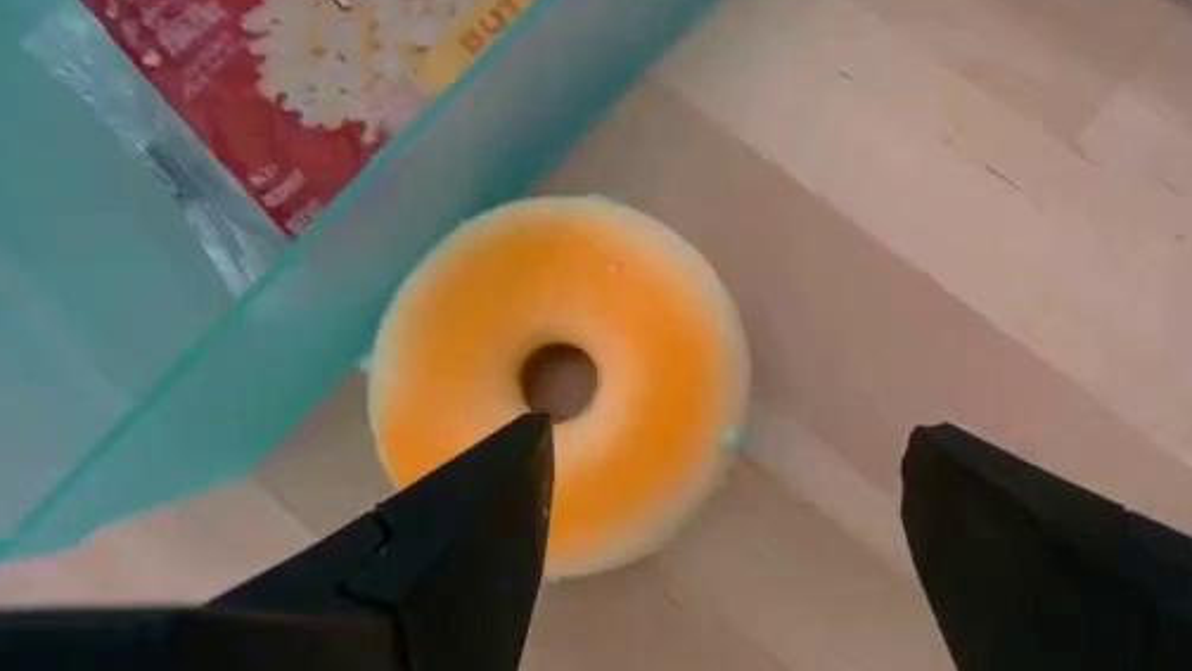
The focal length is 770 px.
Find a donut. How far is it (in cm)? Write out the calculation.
Position in the image: (558, 378)
Edge pixels: (409, 280), (723, 471)
Span in pixels = sqrt((723 - 409)^2 + (471 - 280)^2) = 368 px
Actual span: about 7.9 cm
Depth = focal length * actual span / span in pixels = 770 * 7.9 / 368 = 16.5 cm
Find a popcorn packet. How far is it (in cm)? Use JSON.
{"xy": [311, 36], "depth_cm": 19.2}
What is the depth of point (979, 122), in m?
0.193
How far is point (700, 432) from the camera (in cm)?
15.9
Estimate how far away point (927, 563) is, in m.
0.096
